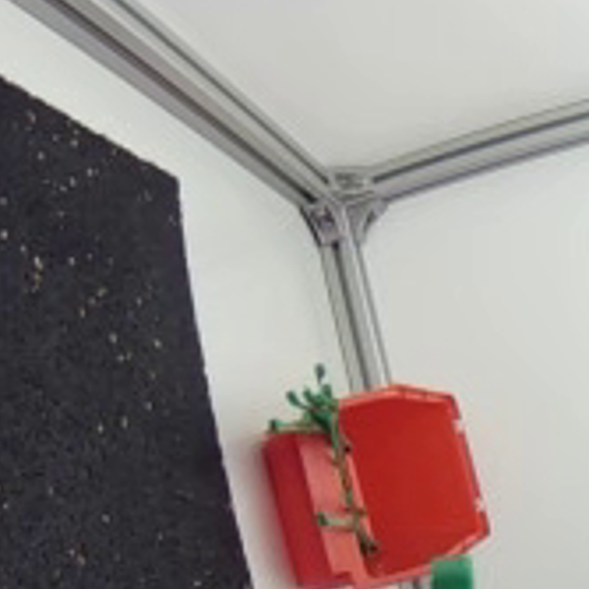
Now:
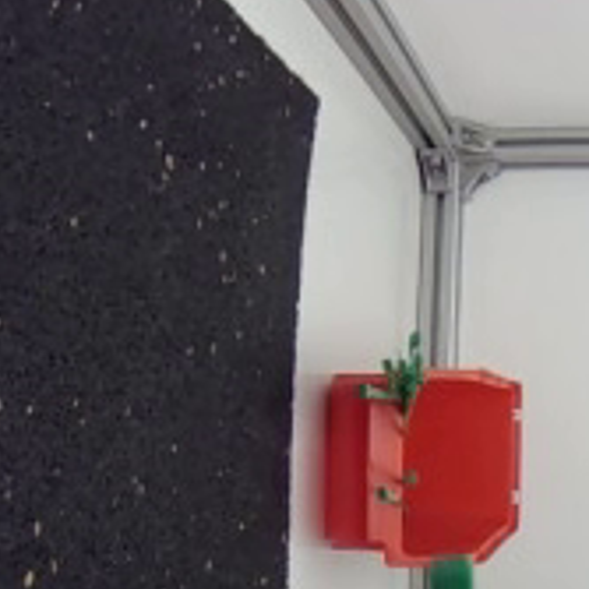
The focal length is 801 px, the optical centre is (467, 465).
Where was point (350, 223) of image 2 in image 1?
[246, 288]
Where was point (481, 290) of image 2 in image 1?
[395, 323]
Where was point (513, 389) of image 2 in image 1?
[445, 402]
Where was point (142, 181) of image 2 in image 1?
[15, 284]
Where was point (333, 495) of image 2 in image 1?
[294, 543]
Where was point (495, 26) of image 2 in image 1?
[330, 68]
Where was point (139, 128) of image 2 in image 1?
[1, 239]
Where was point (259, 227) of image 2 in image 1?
[144, 305]
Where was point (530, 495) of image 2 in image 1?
[500, 502]
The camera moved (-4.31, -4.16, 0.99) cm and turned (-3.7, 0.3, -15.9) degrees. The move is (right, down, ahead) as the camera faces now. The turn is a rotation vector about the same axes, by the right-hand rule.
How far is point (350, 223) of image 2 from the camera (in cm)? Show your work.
Match in image 1: (246, 288)
Lens distortion: too large to triangulate
Depth by eye ≈ 65.1 cm
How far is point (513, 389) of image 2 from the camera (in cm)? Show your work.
Match in image 1: (445, 402)
Lens distortion: small
Without the rotation = (445, 402) rotated by (3.7, -0.3, 15.9) degrees = (466, 346)
Parallax in x = 466 - 513 = -47 px
Pixels from centre = 466 - 467 = -1 px
Depth = (focal length * move right - pixels from centre * move ahead) / parallax = (801 * (-4.31) - (-1) * 0.99) / (-47) = (-3452.31 - (-0.99)) / (-47) = -3451.32 / (-47) = 73.4 cm
